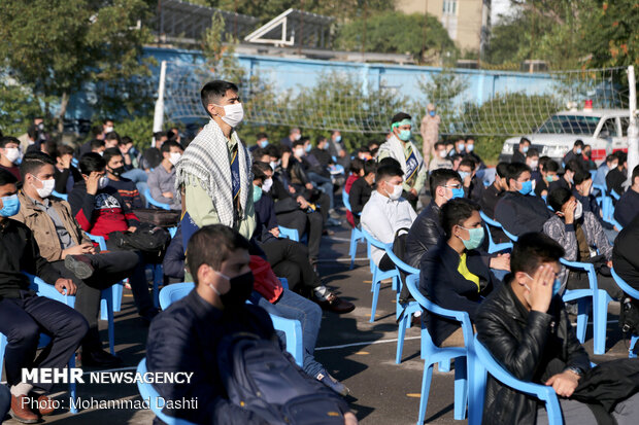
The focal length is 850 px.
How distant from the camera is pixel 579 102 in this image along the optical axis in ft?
79.1

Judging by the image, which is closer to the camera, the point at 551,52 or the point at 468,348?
the point at 468,348

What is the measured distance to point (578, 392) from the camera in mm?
3881

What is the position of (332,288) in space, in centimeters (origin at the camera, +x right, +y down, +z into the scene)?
(14, 85, 942)

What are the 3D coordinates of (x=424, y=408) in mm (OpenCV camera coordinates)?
(632, 1184, 5125)

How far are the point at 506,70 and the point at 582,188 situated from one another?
22.4 m

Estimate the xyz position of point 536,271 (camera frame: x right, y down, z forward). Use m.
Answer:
(1.03, 0.28, 4.01)

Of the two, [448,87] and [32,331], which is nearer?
[32,331]

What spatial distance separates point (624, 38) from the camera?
2344 cm

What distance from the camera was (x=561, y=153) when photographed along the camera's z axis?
19.7m

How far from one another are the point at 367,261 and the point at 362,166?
75.0 inches

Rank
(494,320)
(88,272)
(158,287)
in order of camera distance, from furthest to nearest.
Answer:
1. (158,287)
2. (88,272)
3. (494,320)

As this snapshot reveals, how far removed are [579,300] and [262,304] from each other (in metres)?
3.63

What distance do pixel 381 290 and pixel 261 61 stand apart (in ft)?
62.4

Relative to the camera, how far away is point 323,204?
45.7 ft

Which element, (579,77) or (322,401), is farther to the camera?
(579,77)

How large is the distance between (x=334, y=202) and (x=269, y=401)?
1479 centimetres

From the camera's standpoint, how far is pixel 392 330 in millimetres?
7582

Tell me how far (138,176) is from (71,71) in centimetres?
1101

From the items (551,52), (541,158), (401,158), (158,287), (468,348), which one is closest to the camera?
(468,348)

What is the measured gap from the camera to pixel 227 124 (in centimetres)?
520

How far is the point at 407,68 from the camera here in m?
29.0

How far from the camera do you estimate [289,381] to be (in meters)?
3.24
